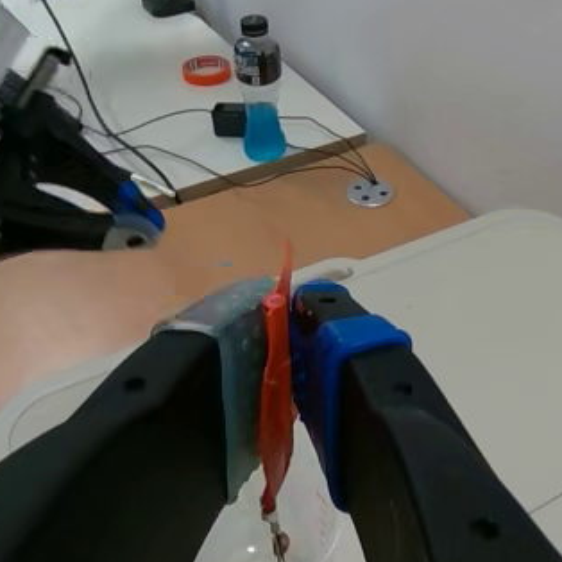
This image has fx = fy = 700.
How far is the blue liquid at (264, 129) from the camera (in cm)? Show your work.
Actual size ~ 9.0 cm
Endpoints: (264, 104), (264, 160)
Size in pixels = 160 - 104 = 56 px
Distance from the camera = focal length * actual size / size in pixels = 700 * 9.0 / 56 = 112.5 cm
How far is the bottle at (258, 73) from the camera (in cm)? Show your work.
Actual size ~ 23.0 cm
Endpoints: (256, 14), (262, 159)
Size in pixels = sqrt((262 - 256)**2 + (159 - 14)**2) = 145 px
Distance from the camera = focal length * actual size / size in pixels = 700 * 23.0 / 145 = 111.0 cm
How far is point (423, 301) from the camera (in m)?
0.608
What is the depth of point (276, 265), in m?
0.967
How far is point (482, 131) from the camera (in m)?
0.963
